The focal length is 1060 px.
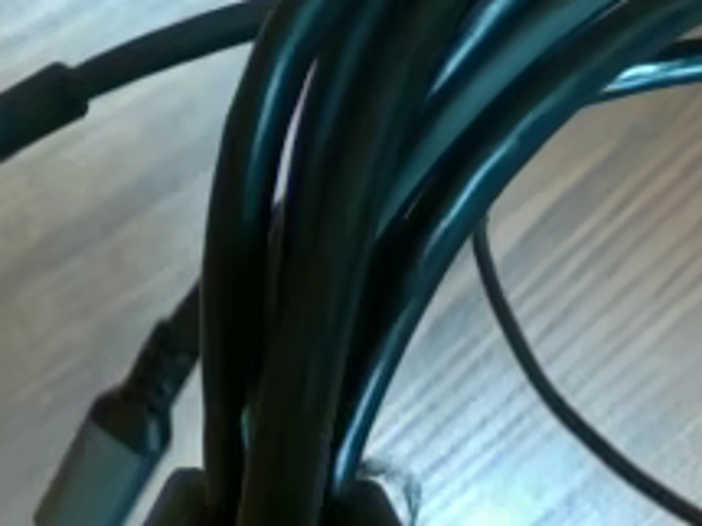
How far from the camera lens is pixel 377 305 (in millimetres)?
96

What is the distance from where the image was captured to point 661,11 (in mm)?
103

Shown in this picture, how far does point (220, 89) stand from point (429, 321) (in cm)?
11.9

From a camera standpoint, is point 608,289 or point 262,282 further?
point 608,289

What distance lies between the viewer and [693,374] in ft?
1.465

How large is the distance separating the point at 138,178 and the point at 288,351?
300mm

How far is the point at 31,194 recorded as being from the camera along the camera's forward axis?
37.0cm

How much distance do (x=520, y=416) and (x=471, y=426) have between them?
21 millimetres

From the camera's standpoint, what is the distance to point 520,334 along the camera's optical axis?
424 mm

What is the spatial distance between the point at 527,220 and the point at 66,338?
0.180 metres

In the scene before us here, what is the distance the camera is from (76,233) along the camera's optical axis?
376mm

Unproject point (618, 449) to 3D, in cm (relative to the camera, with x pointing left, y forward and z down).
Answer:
(-10.7, 44.3, 7.4)

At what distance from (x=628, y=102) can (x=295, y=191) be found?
1.147 feet

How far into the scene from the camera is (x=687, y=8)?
104 mm

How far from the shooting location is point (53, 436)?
15.19 inches

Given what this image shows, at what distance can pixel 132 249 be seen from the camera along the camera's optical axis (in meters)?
0.382

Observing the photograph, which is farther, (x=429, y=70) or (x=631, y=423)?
(x=631, y=423)

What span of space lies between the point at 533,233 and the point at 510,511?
0.364 ft

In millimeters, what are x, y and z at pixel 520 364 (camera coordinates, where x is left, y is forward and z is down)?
(-66, 427, 39)

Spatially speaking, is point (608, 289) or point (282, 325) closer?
point (282, 325)

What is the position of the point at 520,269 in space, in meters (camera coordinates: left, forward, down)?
(-0.066, 0.420, 0.002)
